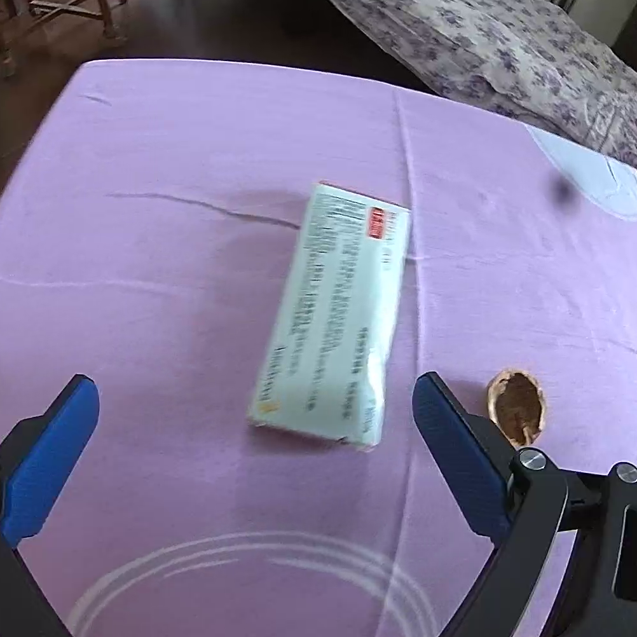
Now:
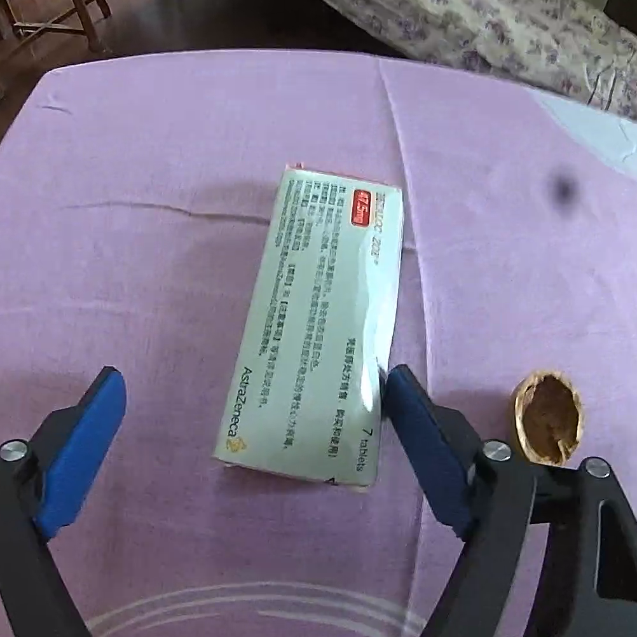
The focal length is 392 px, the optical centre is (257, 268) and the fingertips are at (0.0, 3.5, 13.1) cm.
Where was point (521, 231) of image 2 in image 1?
[508, 253]
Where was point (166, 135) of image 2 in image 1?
[204, 139]
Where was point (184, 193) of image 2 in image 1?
[221, 193]
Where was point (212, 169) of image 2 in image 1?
[246, 174]
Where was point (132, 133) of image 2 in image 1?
[173, 134]
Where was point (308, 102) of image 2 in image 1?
[333, 124]
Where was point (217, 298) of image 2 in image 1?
[251, 286]
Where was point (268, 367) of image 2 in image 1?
[296, 345]
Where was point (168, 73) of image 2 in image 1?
[206, 79]
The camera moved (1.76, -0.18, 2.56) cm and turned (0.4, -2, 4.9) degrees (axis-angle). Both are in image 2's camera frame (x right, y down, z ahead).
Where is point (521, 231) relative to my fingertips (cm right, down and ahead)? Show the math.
In image 1: (508, 253)
Lens distortion: too large to triangulate
Estimated depth ≈ 14.4 cm
Right of the camera ≈ 11.7 cm
Down from the camera ≈ -1.6 cm
Offset = (right, down, depth) - fingertips = (11.7, -1.6, 14.4) - (0.0, 3.5, 13.1) = (11.7, -5.1, 1.3) cm
Between the fingers? no
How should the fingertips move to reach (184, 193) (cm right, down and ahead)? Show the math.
In image 1: (221, 193)
Lens distortion: small
Without the rotation = (221, 193) rotated by (-0.4, 2, -4.9) degrees = (229, 199)
Shift in x = 229 - 184 = 45 px
Pixels from centre = 229 - 257 = -28 px
Depth = (focal length × move right - pixels from centre × move ahead) / shift = (392 × 1.76 - (-28) × 2.56) / 45 = (689.92 - (-71.68)) / 45 = 761.6 / 45 = 16.9 cm
Right of the camera = (x - centre x) × depth / focal length = (184 - 257) × 16.9 / 392 = -3.1 cm
Down from the camera = (y - centre y) × depth / focal length = (193 - 268) × 16.9 / 392 = -3.2 cm
Offset = (right, down, depth) - fingertips = (-3.1, -3.2, 16.9) - (0.0, 3.5, 13.1) = (-3.1, -6.7, 3.8) cm
Between the fingers? no
